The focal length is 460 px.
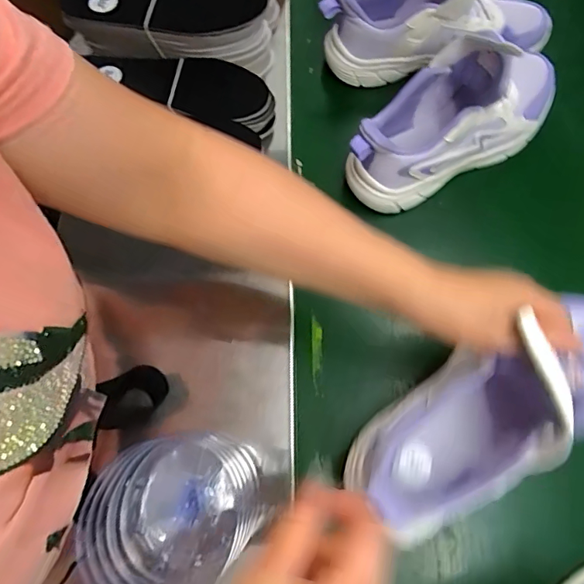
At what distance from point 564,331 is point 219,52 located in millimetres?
430

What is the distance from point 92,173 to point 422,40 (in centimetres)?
38.8

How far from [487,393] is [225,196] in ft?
0.878

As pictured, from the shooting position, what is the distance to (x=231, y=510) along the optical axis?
42.4 centimetres

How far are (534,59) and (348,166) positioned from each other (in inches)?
9.91

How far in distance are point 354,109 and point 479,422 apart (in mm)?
393

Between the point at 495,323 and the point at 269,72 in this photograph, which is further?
the point at 269,72

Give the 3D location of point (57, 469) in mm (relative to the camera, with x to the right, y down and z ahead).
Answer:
(-119, 88, 284)

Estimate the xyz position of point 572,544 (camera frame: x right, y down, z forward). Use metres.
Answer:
(0.265, 0.231, 0.437)

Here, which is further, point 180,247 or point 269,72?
point 269,72

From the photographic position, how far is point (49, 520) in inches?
11.17

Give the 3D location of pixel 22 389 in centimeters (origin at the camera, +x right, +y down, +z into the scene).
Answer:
(-11.1, 3.7, 22.5)

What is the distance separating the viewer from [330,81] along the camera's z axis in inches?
21.58

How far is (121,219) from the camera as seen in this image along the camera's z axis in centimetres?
29.2

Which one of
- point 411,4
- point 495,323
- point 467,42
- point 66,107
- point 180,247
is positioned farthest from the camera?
point 411,4

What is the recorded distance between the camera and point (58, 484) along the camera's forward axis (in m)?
0.286

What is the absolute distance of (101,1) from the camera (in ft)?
1.538

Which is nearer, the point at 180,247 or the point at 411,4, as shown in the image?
the point at 180,247

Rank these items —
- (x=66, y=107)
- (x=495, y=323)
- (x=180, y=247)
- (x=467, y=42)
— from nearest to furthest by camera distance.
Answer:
1. (x=66, y=107)
2. (x=495, y=323)
3. (x=180, y=247)
4. (x=467, y=42)

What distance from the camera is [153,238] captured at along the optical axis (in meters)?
0.312

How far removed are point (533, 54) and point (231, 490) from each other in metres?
0.544

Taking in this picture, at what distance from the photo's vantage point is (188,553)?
422 mm

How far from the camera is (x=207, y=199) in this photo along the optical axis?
11.44 inches
